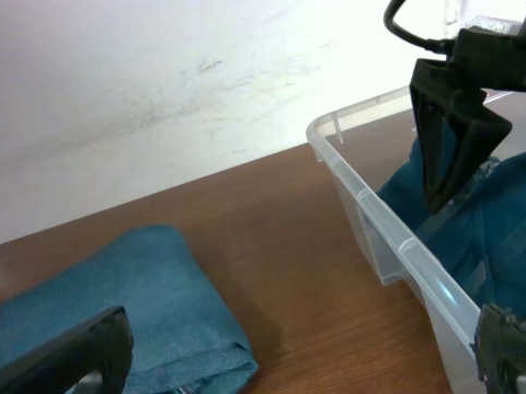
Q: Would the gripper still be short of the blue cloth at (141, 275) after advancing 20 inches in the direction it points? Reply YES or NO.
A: NO.
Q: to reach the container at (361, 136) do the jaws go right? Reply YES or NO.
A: YES.
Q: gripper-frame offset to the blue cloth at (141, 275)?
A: Left 6.1 inches, then down 5.5 inches, then forward 7.7 inches.
